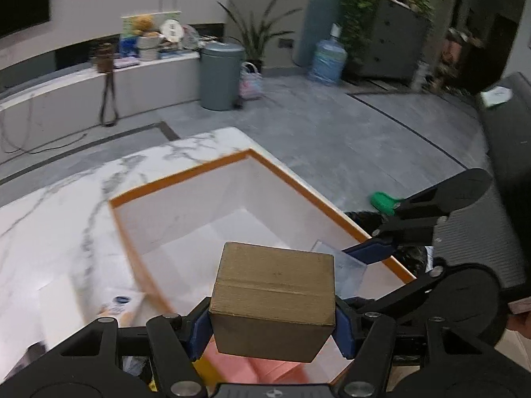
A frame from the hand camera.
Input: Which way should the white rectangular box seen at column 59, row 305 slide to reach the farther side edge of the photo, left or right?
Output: Right.
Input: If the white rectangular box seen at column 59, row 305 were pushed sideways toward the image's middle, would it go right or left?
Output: Right.
